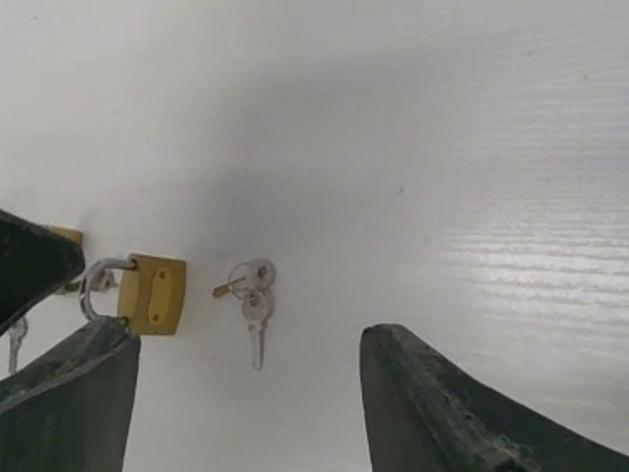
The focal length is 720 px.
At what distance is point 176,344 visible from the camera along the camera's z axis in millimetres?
341

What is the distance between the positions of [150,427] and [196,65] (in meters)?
0.18

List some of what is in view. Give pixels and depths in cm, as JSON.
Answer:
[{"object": "keys", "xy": [252, 302], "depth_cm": 32.0}]

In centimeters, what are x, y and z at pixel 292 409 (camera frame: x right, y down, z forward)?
(-1.0, 7.4, 30.4)

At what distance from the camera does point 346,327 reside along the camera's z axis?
29.6cm

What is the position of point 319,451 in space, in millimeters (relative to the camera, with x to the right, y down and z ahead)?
(1, 88, 295)

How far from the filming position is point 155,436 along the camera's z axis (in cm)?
34.0

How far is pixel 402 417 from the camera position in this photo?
0.11 metres

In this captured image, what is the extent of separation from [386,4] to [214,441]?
20.5cm

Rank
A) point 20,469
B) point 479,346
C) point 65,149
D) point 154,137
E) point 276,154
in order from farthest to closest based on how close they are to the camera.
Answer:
point 65,149, point 154,137, point 276,154, point 479,346, point 20,469

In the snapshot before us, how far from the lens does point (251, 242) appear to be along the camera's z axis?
326mm

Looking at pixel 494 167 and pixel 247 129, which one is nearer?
pixel 494 167

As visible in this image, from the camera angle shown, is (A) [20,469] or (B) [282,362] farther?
(B) [282,362]

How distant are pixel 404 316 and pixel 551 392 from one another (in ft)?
0.20

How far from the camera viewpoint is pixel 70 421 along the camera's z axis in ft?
0.32

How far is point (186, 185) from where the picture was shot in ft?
1.15

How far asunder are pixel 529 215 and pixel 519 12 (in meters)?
0.08

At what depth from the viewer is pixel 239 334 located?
0.32 m
